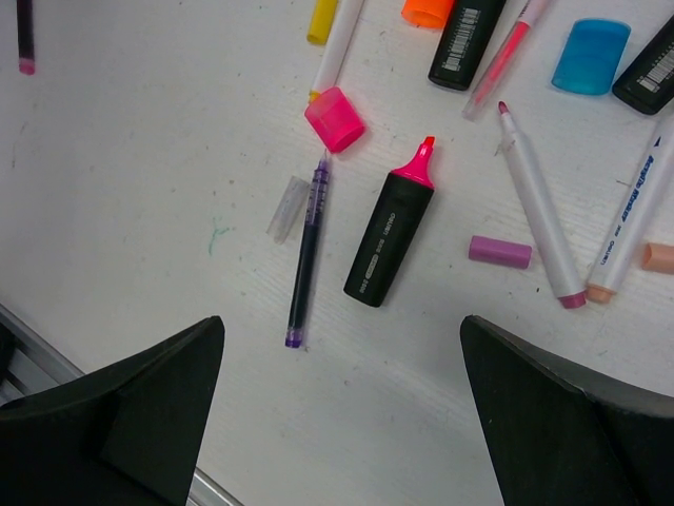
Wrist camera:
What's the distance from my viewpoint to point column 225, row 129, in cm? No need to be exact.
Roughly 28 centimeters
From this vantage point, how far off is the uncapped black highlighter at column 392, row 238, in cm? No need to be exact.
Roughly 23 centimeters
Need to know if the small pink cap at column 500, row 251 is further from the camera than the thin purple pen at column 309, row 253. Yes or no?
No
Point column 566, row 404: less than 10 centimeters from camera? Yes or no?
Yes
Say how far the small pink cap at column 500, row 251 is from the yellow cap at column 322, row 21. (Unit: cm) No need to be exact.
Roughly 18 centimeters
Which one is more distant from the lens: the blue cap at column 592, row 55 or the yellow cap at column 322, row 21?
The yellow cap
